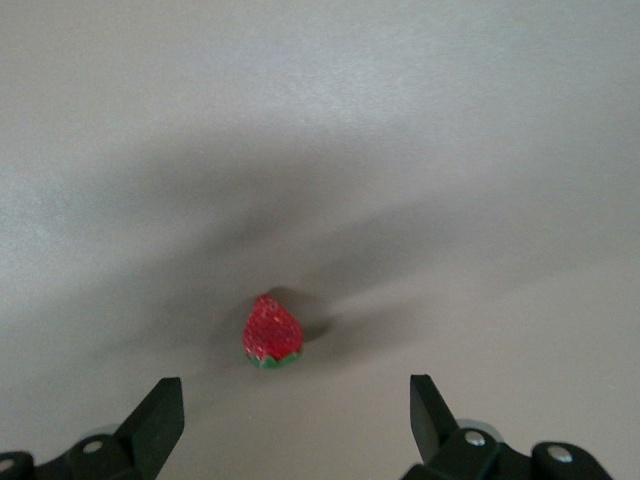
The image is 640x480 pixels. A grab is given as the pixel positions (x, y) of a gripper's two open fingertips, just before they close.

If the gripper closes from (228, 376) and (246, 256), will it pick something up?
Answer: No

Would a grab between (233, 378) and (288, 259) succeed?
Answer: Yes

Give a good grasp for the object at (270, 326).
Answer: [[224, 323], [322, 333]]

